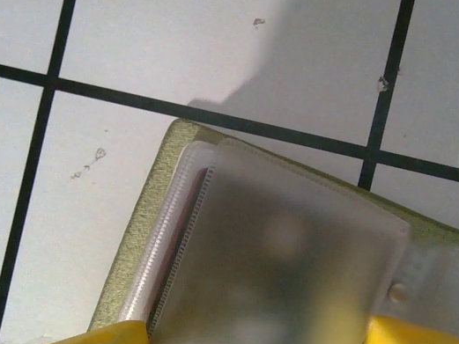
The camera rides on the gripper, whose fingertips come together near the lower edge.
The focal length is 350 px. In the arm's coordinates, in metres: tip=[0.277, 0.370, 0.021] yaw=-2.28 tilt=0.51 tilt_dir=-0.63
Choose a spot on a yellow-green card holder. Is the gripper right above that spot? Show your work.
Yellow-green card holder: pixel (136, 231)
Going straight down, the gripper lands at: (252, 338)
Error right in the image ~ -0.035 m
Error up in the image ~ 0.030 m
Image right, in the arm's axes = (cos(yaw), sin(yaw)) = (cos(-2.28), sin(-2.28)) = (-0.651, -0.759)
Image up, in the arm's axes = (-sin(yaw), cos(yaw)) = (0.759, -0.651)
Move = error right * image right + error up * image up = -0.035 * (-0.651, -0.759) + 0.030 * (0.759, -0.651) = (0.046, 0.007) m
Goal = tip + move = (0.277, 0.370) + (0.046, 0.007) = (0.323, 0.377) m
Distance to move = sqrt(0.046**2 + 0.007**2) = 0.047 m
Lined up (within 0.02 m)? 0.047 >= 0.02, so no
